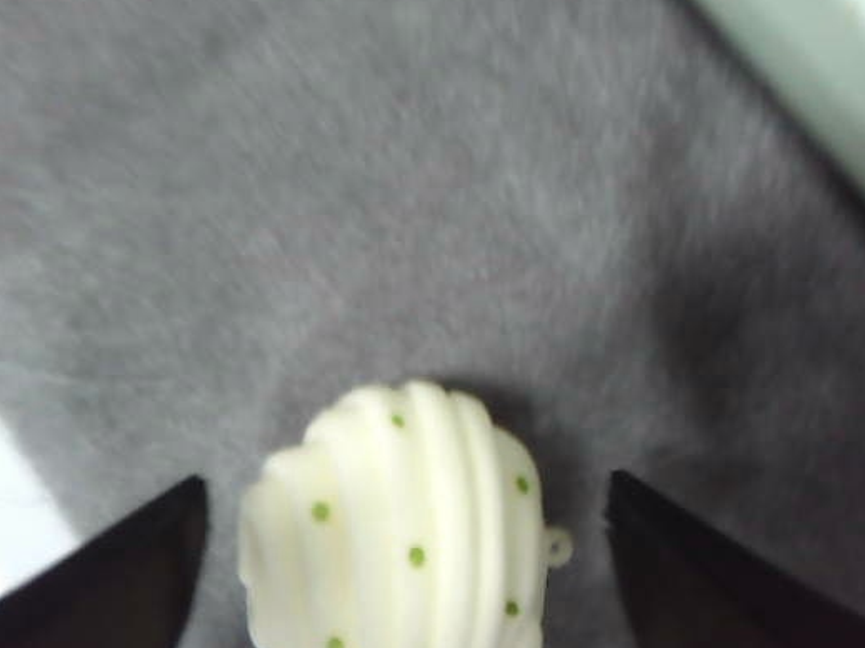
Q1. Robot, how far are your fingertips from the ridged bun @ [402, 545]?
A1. 0.01 m

